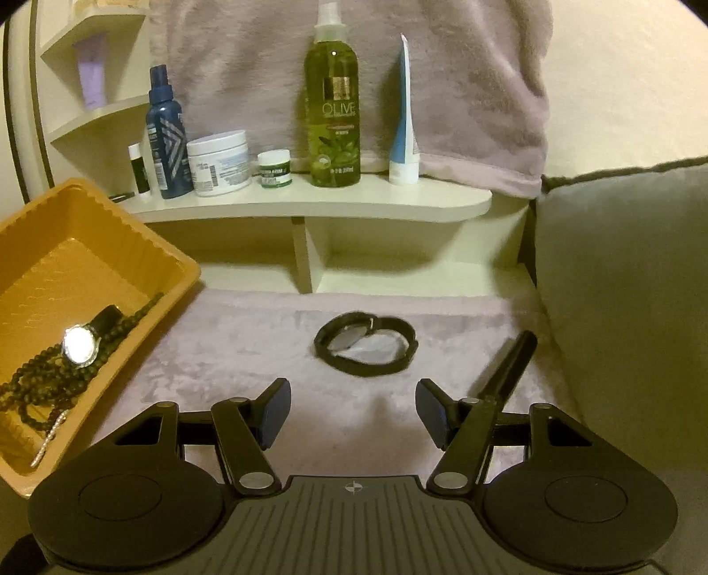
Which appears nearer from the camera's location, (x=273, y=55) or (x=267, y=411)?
(x=267, y=411)

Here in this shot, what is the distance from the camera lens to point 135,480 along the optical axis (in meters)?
0.048

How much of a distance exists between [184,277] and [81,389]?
0.151 m

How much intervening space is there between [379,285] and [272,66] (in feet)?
0.850

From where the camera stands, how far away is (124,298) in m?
0.303

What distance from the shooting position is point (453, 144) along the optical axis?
0.290 meters

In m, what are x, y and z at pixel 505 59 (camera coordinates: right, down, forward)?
(0.146, -0.230, 0.226)

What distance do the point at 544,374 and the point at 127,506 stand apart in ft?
0.886

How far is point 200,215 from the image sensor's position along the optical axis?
291mm

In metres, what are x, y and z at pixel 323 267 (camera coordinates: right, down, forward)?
(-0.031, -0.038, 0.360)

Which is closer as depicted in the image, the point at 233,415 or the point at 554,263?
the point at 233,415

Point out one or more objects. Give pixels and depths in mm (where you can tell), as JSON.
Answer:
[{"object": "lip balm", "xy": [140, 170], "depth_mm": 325}, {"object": "black band watch", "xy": [366, 343]}, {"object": "cream shelf", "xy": [310, 201], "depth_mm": 269}, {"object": "blue bottle", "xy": [166, 137], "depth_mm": 280}, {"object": "tray", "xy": [40, 208]}, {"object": "white cream jar", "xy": [219, 162], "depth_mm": 284}]

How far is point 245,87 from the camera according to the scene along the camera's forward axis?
11.09 inches

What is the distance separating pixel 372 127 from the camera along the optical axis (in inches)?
11.54

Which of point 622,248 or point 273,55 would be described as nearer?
point 622,248

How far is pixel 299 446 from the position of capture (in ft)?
0.650

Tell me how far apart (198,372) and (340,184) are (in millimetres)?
206

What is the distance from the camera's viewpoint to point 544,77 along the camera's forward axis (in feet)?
0.829
